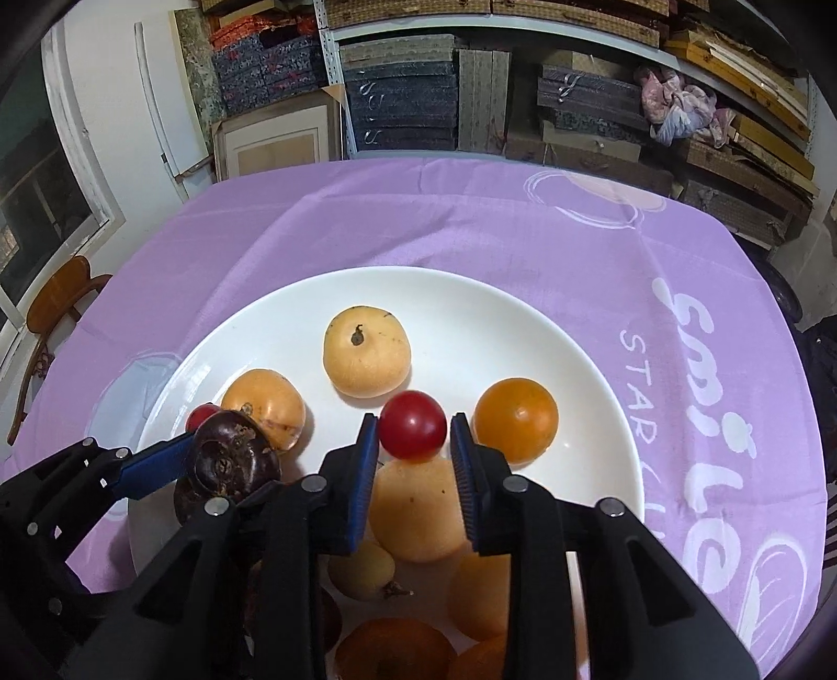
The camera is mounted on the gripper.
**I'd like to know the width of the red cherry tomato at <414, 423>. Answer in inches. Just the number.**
1.0

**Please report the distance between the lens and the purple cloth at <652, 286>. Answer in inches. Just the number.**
8.4

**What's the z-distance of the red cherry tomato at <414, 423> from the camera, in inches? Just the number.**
4.3

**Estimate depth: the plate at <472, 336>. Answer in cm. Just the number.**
17.8

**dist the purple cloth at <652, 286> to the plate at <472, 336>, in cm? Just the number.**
17.9

